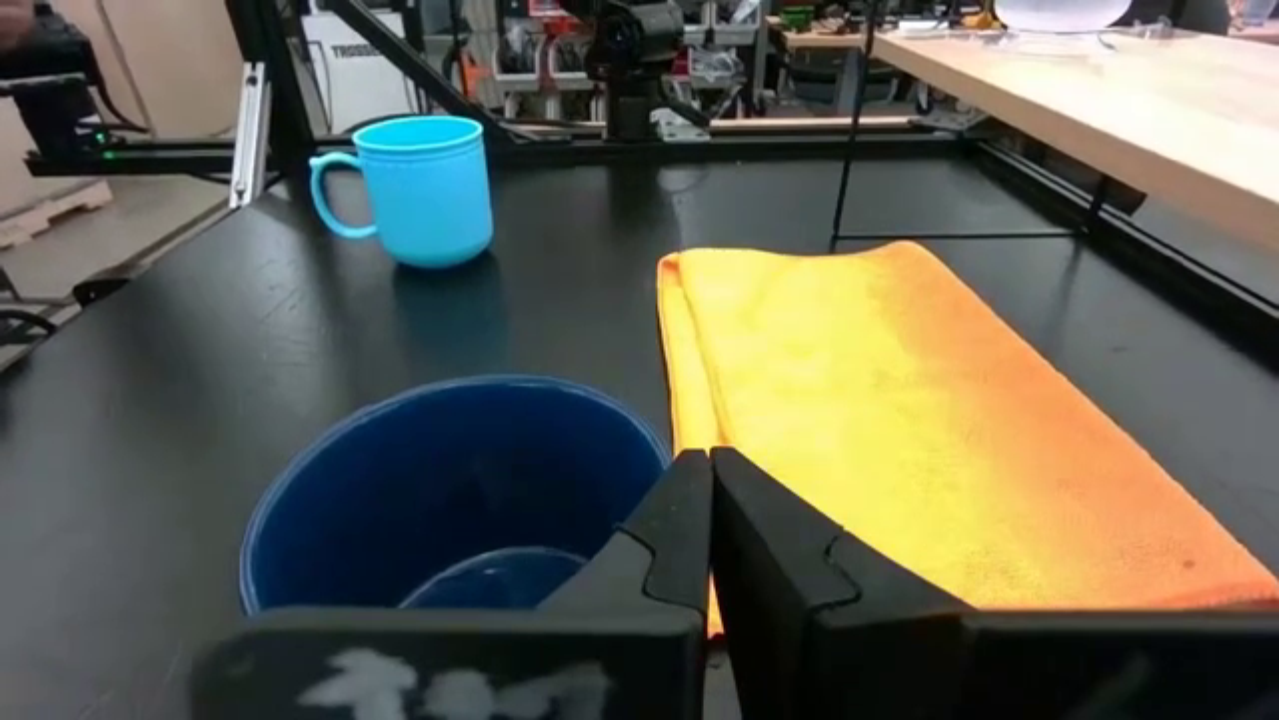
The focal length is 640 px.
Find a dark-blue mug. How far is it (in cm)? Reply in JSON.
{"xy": [458, 497], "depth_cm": 22.9}
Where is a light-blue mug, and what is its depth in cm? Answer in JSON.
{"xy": [426, 189], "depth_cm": 43.6}
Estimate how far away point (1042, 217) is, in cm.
54.7
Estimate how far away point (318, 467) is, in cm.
18.1
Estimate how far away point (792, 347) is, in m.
0.371
